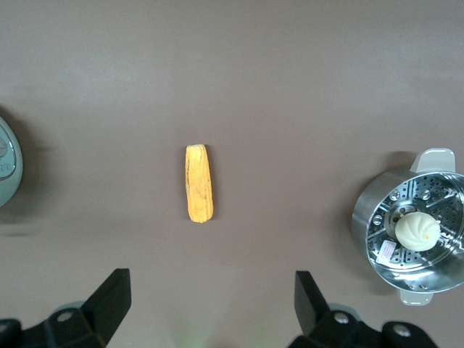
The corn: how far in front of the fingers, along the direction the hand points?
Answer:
14.9 in.
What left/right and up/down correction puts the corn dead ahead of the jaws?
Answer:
2.0 in to the left; 0.0 in up.
